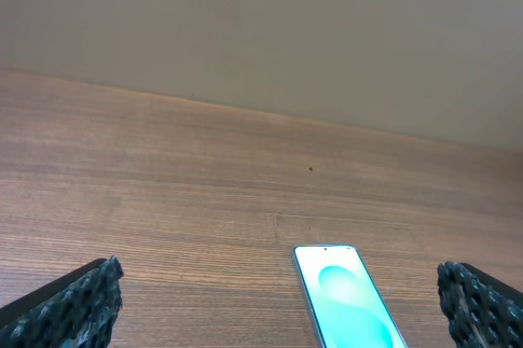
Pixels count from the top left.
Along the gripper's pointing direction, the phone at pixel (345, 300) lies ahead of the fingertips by 14 centimeters.
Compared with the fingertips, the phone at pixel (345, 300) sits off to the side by 5 centimeters to the right.
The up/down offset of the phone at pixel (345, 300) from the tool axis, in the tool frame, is 17 centimeters down.
